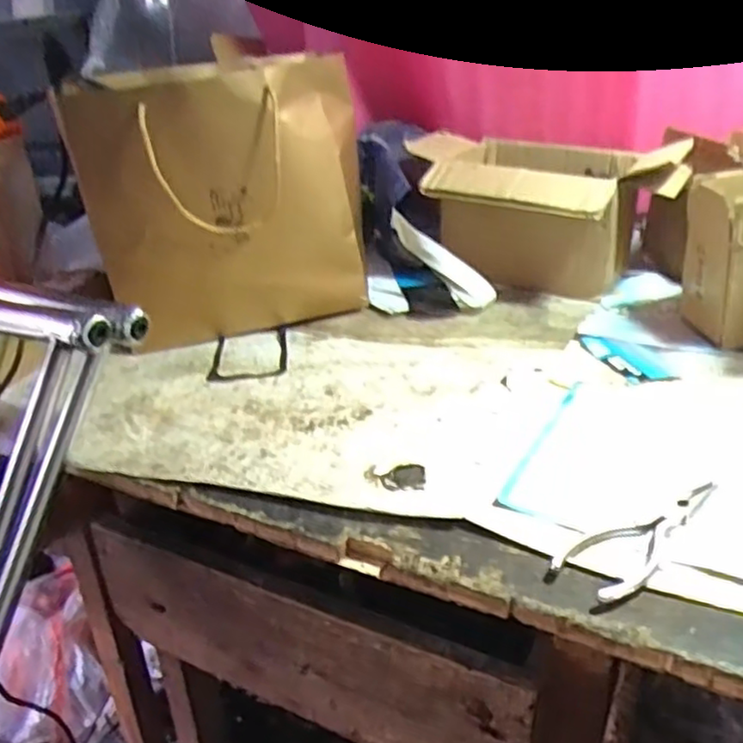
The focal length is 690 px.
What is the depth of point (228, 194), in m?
0.678
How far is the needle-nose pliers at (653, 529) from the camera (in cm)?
45.1
